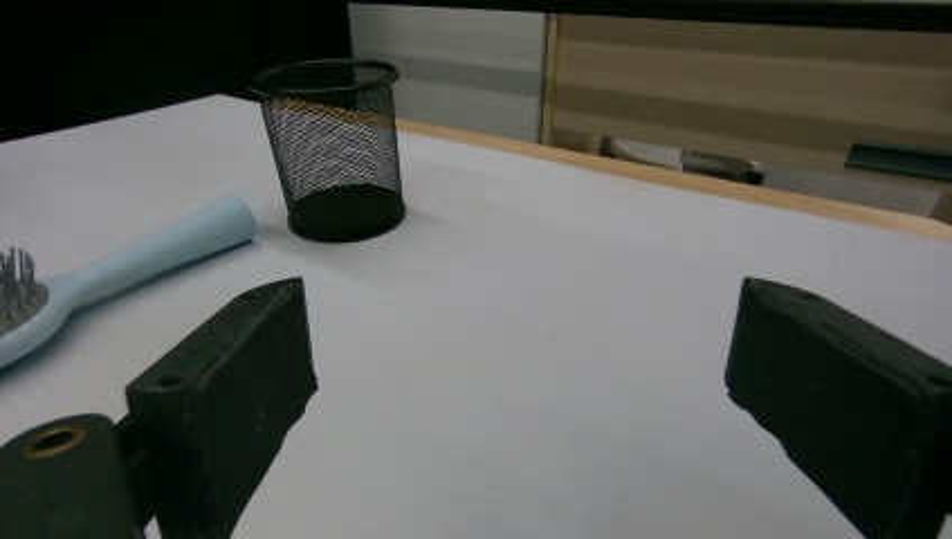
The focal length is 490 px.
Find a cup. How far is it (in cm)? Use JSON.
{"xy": [326, 95], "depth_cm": 26.8}
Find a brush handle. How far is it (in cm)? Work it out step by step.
Position in the image: (218, 227)
Opposite edges: (150, 235), (165, 267)
Apparent span = sqrt((165 - 150)**2 + (267 - 235)**2) = 35 px
Real span ~ 2.1 cm
Distance from the camera = focal length * real span / apparent span = 490 * 2.1 / 35 = 29.4 cm
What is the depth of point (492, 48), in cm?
150.5
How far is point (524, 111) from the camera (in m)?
1.546
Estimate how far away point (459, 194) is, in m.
0.385
